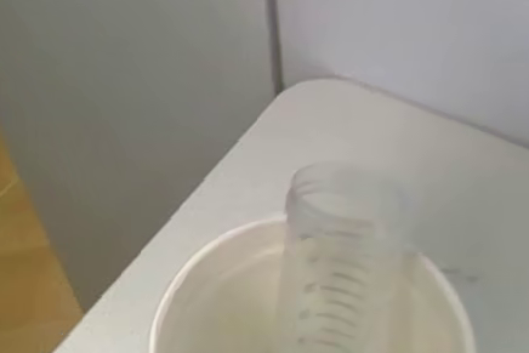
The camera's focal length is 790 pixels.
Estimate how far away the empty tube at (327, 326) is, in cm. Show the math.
Actual size ≈ 2.9 cm
Edge pixels: (279, 321), (386, 332)
Size in the image = √((386 − 279)² + (332 − 321)²) = 108 px
Depth = focal length × actual size / size in the image = 790 × 2.9 / 108 = 21.2 cm
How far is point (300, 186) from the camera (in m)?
0.25
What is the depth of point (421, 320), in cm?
20.8
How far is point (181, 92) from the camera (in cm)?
57.3
